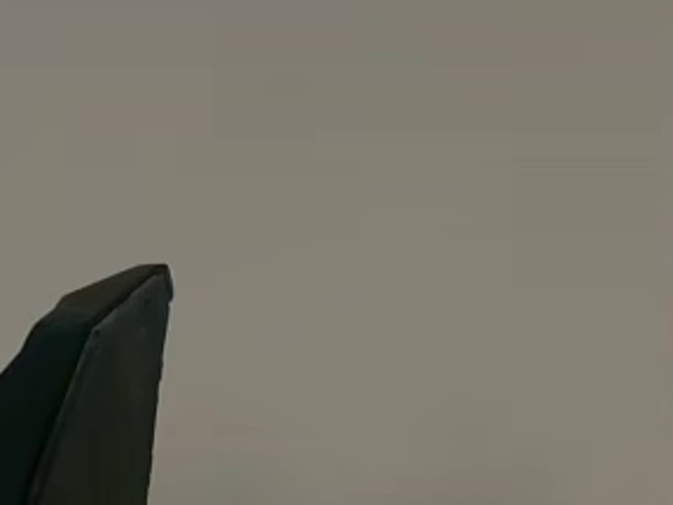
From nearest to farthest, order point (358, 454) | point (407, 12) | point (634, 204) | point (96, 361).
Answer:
point (96, 361), point (358, 454), point (634, 204), point (407, 12)

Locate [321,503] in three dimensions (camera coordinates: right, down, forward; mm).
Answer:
(-4, 66, 243)

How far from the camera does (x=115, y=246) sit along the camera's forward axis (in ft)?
0.994

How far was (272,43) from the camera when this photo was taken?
0.374 metres

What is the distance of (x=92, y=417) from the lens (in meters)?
0.094

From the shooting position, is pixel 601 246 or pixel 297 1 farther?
pixel 297 1

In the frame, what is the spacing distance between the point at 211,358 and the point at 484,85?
156mm

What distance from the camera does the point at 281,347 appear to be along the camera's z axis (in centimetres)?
27.6

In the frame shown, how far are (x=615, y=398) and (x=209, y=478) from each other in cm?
11.5

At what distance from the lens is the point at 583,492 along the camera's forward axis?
0.240 meters

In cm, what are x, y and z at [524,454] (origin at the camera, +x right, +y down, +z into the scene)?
(5.1, 5.5, 24.9)

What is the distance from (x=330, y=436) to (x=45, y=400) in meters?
0.173

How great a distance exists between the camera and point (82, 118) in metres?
0.346

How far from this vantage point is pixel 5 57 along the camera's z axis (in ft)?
1.218

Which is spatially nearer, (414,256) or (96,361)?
(96,361)

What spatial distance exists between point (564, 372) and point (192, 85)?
7.12 inches

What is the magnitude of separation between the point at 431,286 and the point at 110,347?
0.196 metres

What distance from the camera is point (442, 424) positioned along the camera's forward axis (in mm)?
257

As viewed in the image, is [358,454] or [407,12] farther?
[407,12]

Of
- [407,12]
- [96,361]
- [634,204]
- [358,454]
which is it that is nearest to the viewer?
[96,361]

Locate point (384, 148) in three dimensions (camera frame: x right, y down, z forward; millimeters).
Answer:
(18, -37, 332)

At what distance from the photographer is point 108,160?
0.331m

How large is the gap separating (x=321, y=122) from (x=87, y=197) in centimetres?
8.8
